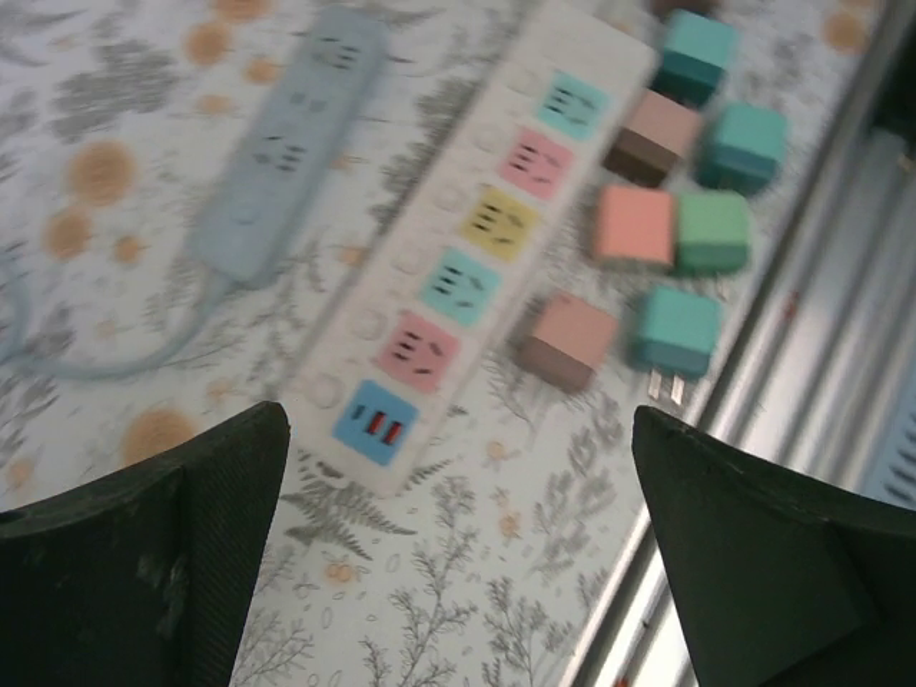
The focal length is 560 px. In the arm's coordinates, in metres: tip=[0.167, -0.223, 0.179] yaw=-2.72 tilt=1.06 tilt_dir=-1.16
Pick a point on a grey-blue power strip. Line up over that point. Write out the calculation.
Grey-blue power strip: at (281, 149)
Going straight down, the gripper lands at: (455, 434)
Error right in the picture: about -0.099 m
Error up in the picture: about 0.158 m
Picture right, in the arm's axes = (cos(yaw), sin(yaw)) = (cos(-2.72), sin(-2.72)) = (-0.912, -0.409)
Picture up, in the arm's axes = (-sin(yaw), cos(yaw)) = (0.409, -0.912)
Move = error right * picture right + error up * picture up = -0.099 * (-0.912, -0.409) + 0.158 * (0.409, -0.912) = (0.155, -0.104) m
Target = tip + move = (0.167, -0.223) + (0.155, -0.104) = (0.322, -0.327) m
Length of the move = sqrt(0.155^2 + (-0.104)^2) = 0.187 m
Lined up before the move (within 0.02 m)? 0.187 >= 0.02, so no
